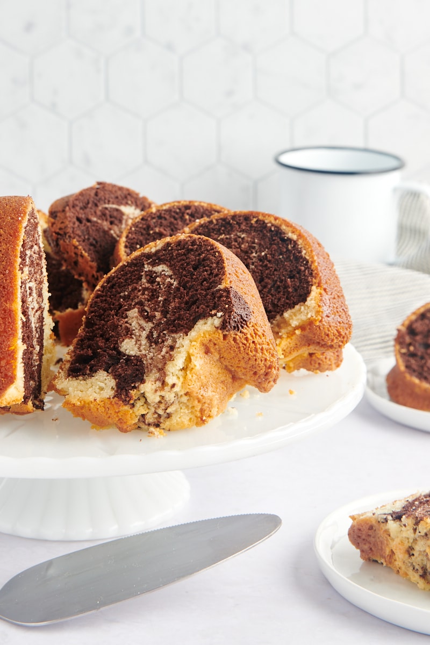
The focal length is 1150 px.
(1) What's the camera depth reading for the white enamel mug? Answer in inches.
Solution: 30.4
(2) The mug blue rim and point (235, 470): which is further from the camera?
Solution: mug blue rim
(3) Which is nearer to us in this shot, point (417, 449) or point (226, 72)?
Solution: point (417, 449)
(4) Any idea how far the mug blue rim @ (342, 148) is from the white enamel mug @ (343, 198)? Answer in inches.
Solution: 2.7
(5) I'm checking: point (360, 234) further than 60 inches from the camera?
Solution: No
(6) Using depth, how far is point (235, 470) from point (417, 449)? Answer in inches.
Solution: 3.7
